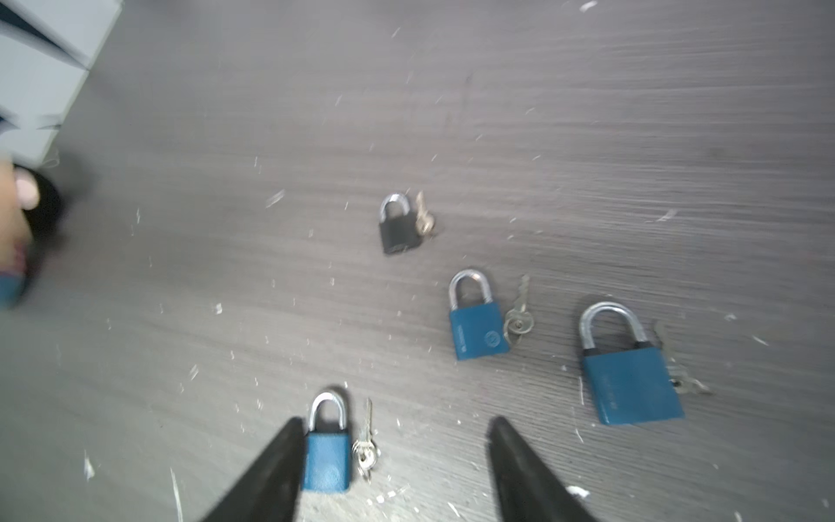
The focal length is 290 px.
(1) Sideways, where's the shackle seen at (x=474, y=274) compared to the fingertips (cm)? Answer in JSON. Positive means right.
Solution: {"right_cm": 6.2}
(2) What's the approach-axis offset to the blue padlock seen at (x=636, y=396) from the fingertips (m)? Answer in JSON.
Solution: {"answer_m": 0.062}
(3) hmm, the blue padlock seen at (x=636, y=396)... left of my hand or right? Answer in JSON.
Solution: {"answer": "right"}
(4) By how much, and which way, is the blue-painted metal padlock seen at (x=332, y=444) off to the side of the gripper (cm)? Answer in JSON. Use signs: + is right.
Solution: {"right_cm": -4.7}
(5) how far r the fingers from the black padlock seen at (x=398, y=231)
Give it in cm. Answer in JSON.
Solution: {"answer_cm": 17.6}
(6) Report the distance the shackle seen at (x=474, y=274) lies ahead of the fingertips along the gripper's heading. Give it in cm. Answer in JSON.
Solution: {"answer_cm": 14.1}
